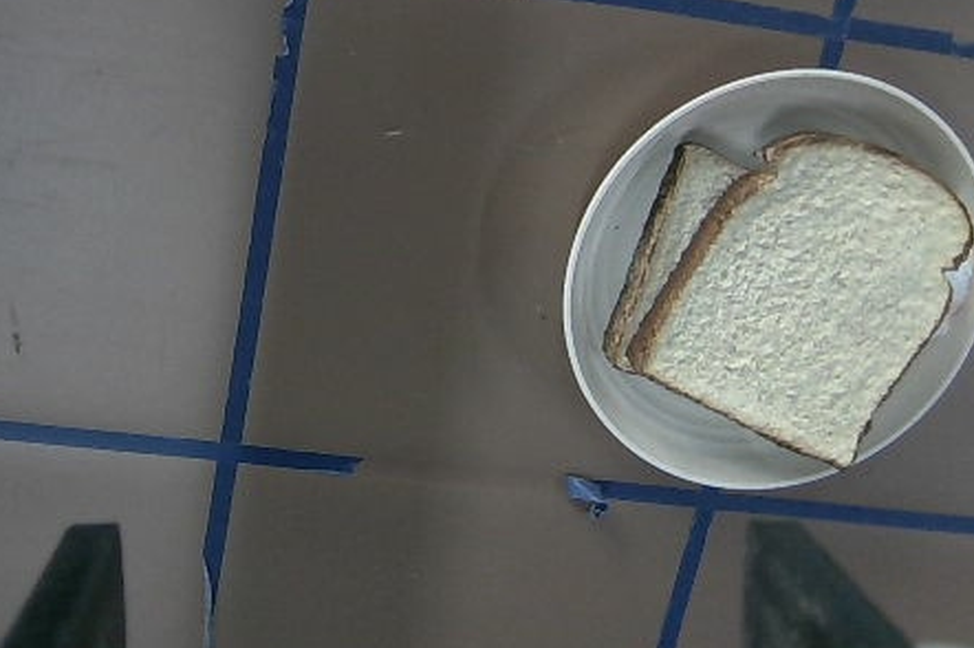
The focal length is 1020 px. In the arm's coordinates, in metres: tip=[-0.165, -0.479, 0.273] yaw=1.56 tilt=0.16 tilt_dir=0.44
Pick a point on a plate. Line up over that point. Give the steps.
Plate: pixel (739, 117)
Spot straight below the gripper: (329, 140)
Gap right in the picture: about 0.184 m
Gap up in the picture: about 0.005 m
Picture right, in the arm's axes = (cos(yaw), sin(yaw)) = (cos(1.56), sin(1.56)) = (0.011, 1.000)
Picture up, in the arm's axes = (-sin(yaw), cos(yaw)) = (-1.000, 0.011)
Move = gap right * picture right + gap up * picture up = 0.184 * (0.011, 1.000) + 0.005 * (-1.000, 0.011) = (-0.003, 0.184) m
Goal = tip + move = (-0.165, -0.479) + (-0.003, 0.184) = (-0.168, -0.295) m
Length of the move = sqrt((-0.003)^2 + 0.184^2) = 0.184 m
Lined up to begin with (within 0.02 m)? 0.184 >= 0.02, so no
